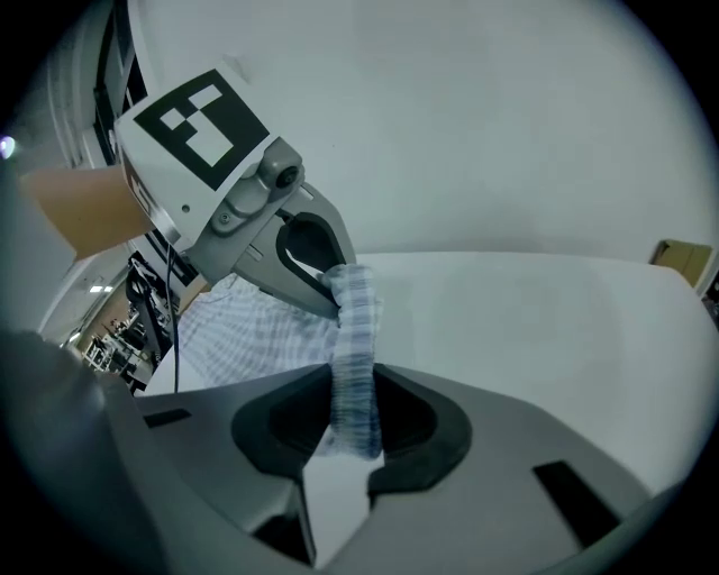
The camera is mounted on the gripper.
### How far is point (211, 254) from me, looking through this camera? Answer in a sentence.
Point (211, 254) sits 3.1 inches from the camera.

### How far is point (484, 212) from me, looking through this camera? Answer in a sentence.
Point (484, 212) sits 10.6 inches from the camera.

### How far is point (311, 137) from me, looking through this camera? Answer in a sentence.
Point (311, 137) sits 10.7 inches from the camera.

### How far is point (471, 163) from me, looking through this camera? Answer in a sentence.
Point (471, 163) sits 8.8 inches from the camera.

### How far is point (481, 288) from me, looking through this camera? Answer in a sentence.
Point (481, 288) sits 7.1 inches from the camera.

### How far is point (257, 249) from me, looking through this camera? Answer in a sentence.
Point (257, 249) sits 3.9 inches from the camera.

